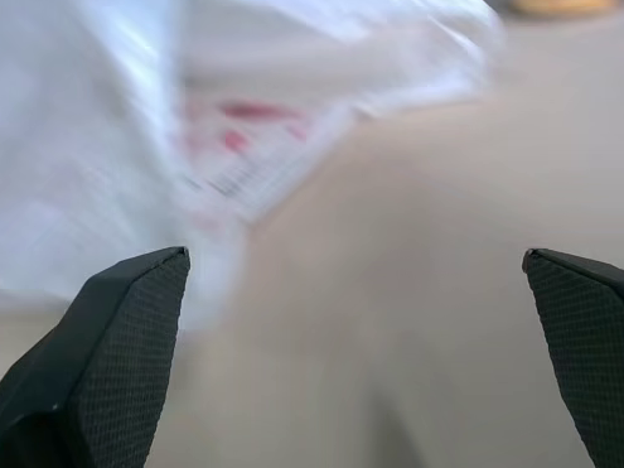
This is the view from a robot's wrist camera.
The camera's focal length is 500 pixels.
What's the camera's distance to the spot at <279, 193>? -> 9.1 inches
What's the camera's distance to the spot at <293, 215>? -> 8.5 inches
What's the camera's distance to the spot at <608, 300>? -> 3.0 inches
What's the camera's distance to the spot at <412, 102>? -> 12.1 inches
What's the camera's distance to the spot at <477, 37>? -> 12.7 inches
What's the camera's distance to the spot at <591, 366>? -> 3.1 inches
